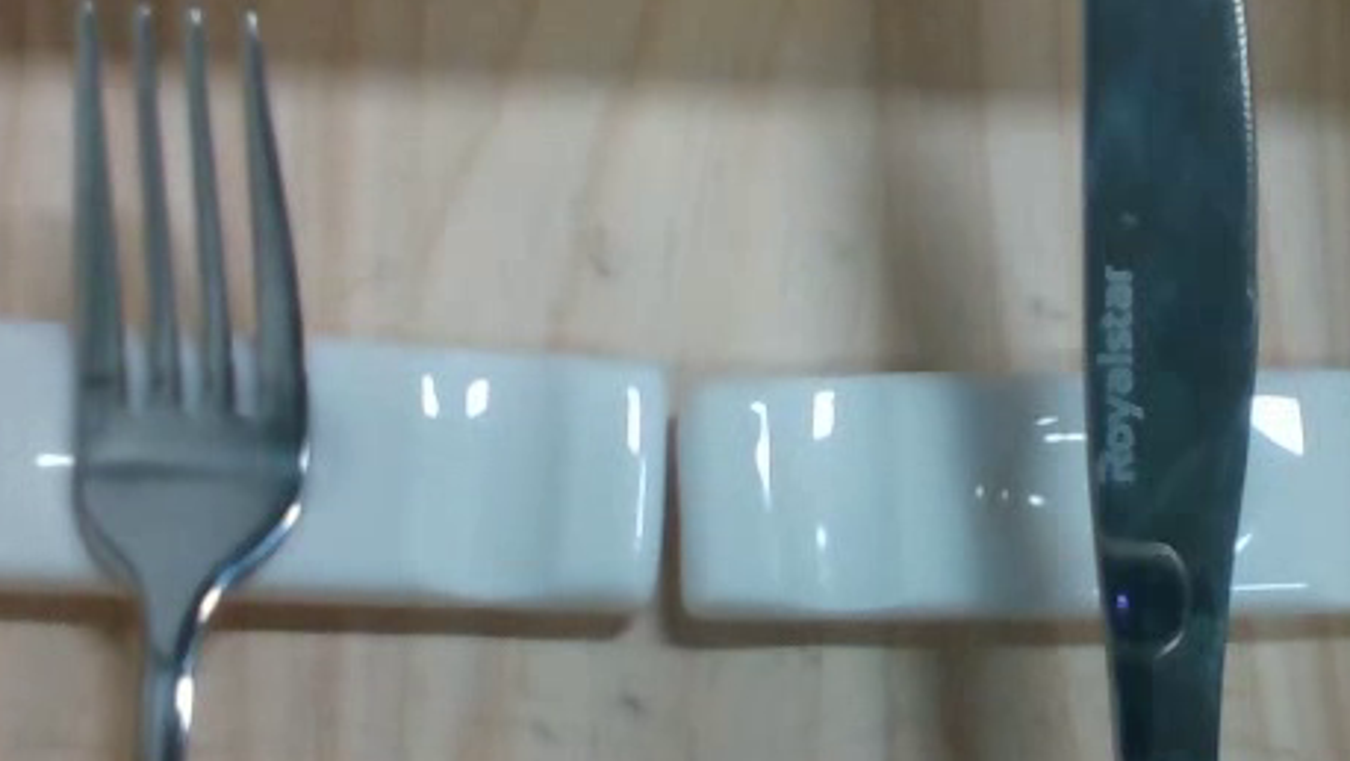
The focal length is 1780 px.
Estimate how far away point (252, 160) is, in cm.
23.5
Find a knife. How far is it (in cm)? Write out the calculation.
Position in the image: (1162, 343)
Opposite edges: (1086, 411), (1251, 411)
Span in the image = 1251 - 1086 = 165 px
Real span ~ 1.5 cm
Depth = focal length * real span / span in the image = 1780 * 1.5 / 165 = 16.2 cm
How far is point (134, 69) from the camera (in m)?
0.237
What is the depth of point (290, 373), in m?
0.226
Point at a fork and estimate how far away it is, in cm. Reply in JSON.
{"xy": [184, 491], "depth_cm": 22.2}
